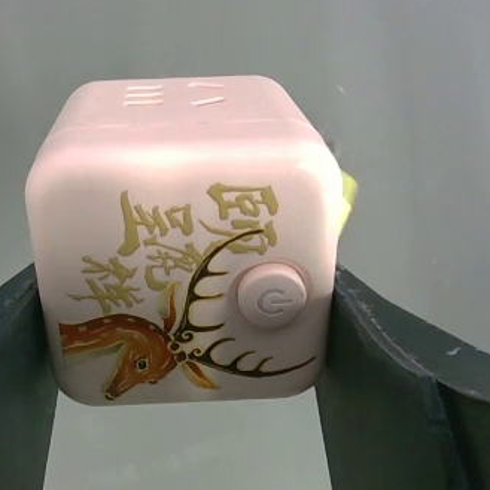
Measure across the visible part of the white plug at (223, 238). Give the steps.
Real size ≈ 5.7 cm
Opposite edges: (32, 245), (338, 234)
Size in the image = √((338 - 32)² + (245 - 234)²) = 306 px
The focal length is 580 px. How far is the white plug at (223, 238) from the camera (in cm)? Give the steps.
Distance from the camera = focal length · real size / size in the image = 580 · 5.7 / 306 = 10.8 cm
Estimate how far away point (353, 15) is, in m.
0.324
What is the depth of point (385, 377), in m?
0.087
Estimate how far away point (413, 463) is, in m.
0.076
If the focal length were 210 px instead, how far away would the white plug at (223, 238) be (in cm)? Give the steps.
Distance from the camera = focal length · real size / size in the image = 210 · 5.7 / 306 = 3.9 cm
